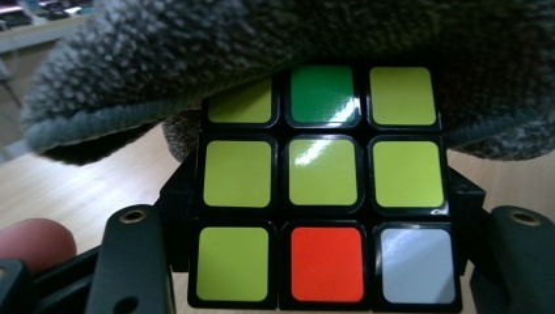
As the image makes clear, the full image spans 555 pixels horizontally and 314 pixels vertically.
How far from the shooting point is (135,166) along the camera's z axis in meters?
0.324

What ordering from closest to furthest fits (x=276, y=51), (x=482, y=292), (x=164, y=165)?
1. (x=482, y=292)
2. (x=276, y=51)
3. (x=164, y=165)

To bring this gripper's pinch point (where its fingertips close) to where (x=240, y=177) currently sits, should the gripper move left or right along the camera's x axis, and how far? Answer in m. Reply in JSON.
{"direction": "left", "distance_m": 0.019}

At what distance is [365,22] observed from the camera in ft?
0.272

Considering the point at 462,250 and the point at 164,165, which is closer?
the point at 462,250

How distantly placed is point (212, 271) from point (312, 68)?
0.058 meters

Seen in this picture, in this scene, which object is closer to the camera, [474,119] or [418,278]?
[418,278]

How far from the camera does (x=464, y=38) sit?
0.085 meters

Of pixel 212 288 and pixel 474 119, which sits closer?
pixel 212 288

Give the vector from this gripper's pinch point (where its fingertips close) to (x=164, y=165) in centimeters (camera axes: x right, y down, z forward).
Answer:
(-13.6, 0.8, 20.6)

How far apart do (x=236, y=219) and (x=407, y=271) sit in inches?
1.67

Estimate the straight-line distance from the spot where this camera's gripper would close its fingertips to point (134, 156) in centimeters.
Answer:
29.6

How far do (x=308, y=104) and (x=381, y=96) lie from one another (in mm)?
19

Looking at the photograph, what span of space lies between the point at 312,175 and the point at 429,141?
0.103 ft

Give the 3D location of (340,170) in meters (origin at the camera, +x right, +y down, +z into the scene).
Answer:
(0.016, 0.003, 0.072)

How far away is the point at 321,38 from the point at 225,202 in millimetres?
57

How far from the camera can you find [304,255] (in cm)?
6.8

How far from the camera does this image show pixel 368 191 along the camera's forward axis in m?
0.071

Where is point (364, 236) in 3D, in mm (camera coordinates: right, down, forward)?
(21, 19, 69)

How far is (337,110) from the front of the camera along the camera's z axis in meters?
0.075

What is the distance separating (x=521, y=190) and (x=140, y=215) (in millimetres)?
269

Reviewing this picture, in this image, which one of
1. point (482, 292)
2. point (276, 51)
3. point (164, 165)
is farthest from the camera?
point (164, 165)

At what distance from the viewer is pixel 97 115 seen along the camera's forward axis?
7.9 cm

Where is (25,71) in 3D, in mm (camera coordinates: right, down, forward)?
(-1061, -362, 1189)

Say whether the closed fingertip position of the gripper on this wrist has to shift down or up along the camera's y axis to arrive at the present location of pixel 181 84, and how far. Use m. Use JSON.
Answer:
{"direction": "up", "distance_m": 0.023}

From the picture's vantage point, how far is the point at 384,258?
0.220 ft

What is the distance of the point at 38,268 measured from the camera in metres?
0.064
